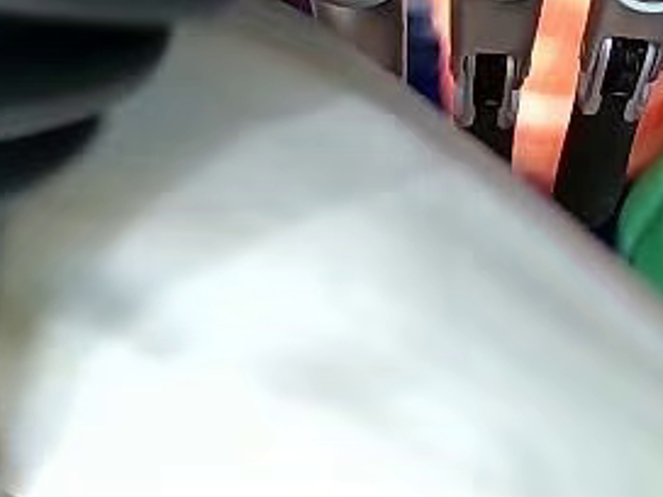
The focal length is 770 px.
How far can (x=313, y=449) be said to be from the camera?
89 millimetres

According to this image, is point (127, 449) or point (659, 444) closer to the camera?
point (127, 449)

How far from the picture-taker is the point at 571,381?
9.9cm

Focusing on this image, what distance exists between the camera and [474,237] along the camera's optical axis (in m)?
0.10

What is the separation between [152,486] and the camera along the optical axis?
88 mm

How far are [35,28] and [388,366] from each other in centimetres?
4.9

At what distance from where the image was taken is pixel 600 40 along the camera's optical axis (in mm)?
132

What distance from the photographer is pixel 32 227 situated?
7.7cm

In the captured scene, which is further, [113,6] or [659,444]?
[659,444]

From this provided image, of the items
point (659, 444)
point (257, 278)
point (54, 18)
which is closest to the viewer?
point (54, 18)

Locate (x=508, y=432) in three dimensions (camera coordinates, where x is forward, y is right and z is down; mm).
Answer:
(94, 22, 23)

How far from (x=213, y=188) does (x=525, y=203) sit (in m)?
0.04

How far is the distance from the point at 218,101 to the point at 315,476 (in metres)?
0.04

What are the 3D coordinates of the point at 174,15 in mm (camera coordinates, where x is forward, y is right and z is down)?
(65, -12, -18)

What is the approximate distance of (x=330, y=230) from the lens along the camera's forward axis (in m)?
0.09

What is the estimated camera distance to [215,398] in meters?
0.09

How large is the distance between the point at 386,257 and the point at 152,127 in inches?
1.09

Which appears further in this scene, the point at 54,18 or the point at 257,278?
the point at 257,278

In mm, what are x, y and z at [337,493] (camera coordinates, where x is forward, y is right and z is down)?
(91, 0, 29)

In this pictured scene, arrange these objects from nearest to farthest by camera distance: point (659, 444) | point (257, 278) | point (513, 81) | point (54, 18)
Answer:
point (54, 18)
point (257, 278)
point (659, 444)
point (513, 81)

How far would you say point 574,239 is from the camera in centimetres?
10.3

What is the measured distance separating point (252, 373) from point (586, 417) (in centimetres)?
4.6
